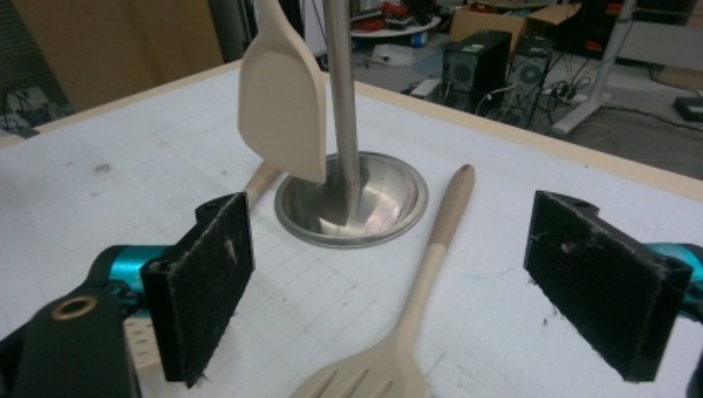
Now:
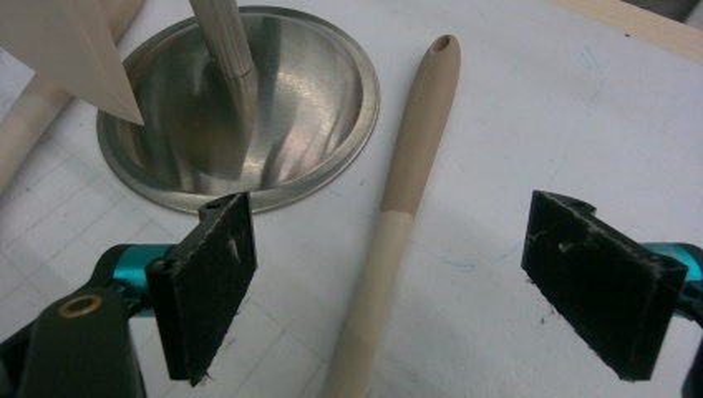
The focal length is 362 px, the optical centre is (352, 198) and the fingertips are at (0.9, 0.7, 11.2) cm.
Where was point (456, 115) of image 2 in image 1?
[474, 205]
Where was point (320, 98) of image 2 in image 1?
[394, 195]
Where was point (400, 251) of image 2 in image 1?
[438, 265]
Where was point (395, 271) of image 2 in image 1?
[435, 273]
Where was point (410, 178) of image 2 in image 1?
[444, 229]
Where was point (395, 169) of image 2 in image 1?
[436, 226]
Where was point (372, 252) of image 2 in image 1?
[422, 265]
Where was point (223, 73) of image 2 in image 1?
[343, 179]
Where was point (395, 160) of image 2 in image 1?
[436, 222]
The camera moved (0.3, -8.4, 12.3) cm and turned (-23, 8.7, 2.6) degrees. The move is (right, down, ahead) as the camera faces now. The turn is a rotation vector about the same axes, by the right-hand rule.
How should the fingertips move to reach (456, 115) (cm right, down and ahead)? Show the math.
Match in image 1: (474, 205)
Lens distortion: small
With the camera's turn undone = (474, 205) rotated by (23, -8.7, -2.6) degrees = (418, 50)
Shift in y = 50 - 115 = -65 px
Pixels from centre = 50 - 198 = -148 px
Depth = (focal length * move down - pixels from centre * move ahead) / shift = (362 * (-8.4) - (-148) * 12.3) / (-65) = (-3040.8 - (-1820.4)) / (-65) = -1220.4 / (-65) = 18.8 cm
Right of the camera = (x - centre x) * depth / focal length = (456 - 352) * 18.8 / 362 = 5.4 cm
Down from the camera = (y - centre y) * depth / focal length = (115 - 198) * 18.8 / 362 = -4.3 cm
Offset = (right, down, depth) - fingertips = (5.4, -4.3, 18.8) - (0.9, 0.7, 11.2) = (4.5, -5.0, 7.6) cm
Between the fingers? no
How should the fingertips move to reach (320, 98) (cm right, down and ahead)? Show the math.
Match in image 1: (394, 195)
Lens distortion: small
With the camera's turn undone = (394, 195) rotated by (23, -8.7, -2.6) degrees = (336, 40)
Shift in y = 40 - 98 = -58 px
Pixels from centre = 40 - 198 = -158 px
Depth = (focal length * move down - pixels from centre * move ahead) / shift = (362 * (-8.4) - (-158) * 12.3) / (-58) = (-3040.8 - (-1943.4)) / (-58) = -1097.4 / (-58) = 18.9 cm
Right of the camera = (x - centre x) * depth / focal length = (320 - 352) * 18.9 / 362 = -1.7 cm
Down from the camera = (y - centre y) * depth / focal length = (98 - 198) * 18.9 / 362 = -5.2 cm
Offset = (right, down, depth) - fingertips = (-1.7, -5.2, 18.9) - (0.9, 0.7, 11.2) = (-2.6, -5.9, 7.7) cm
Between the fingers? no
